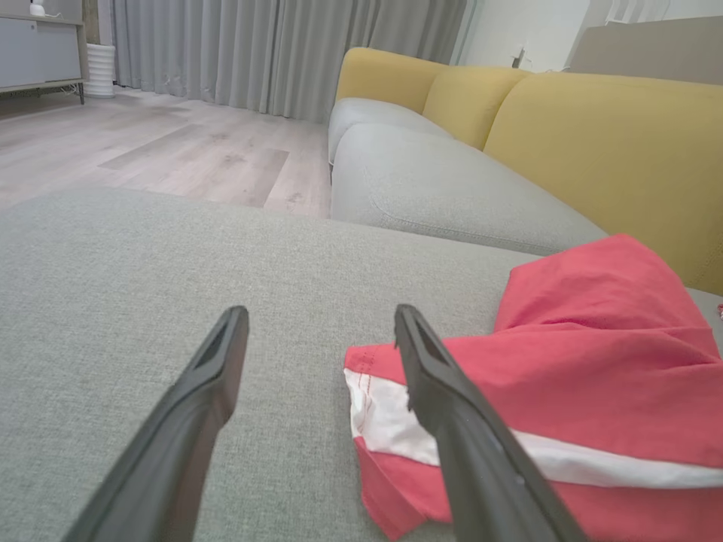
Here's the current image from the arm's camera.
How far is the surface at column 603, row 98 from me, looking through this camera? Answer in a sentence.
Its depth is about 1025 mm.
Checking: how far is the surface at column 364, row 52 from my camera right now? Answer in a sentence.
It's 2600 mm away.
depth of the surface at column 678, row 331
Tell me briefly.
Roughly 248 mm.
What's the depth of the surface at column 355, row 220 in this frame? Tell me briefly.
About 753 mm.
